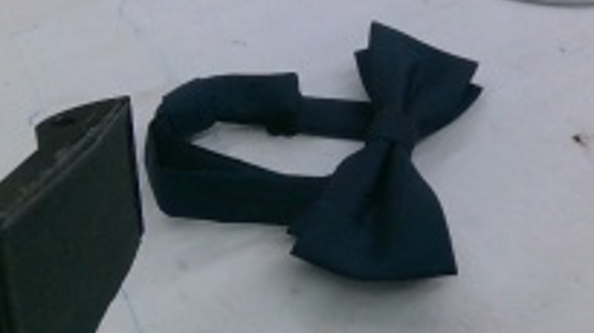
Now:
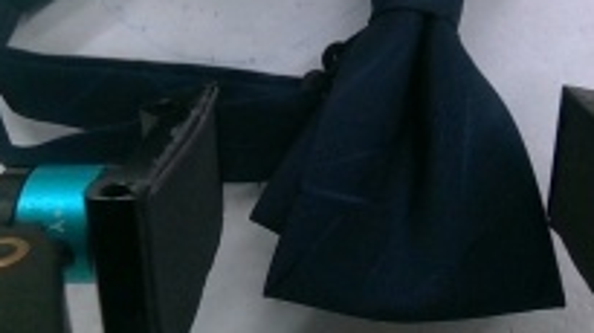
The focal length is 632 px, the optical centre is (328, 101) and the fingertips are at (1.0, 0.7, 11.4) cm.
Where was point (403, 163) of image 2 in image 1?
[372, 210]
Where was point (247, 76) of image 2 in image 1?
[290, 175]
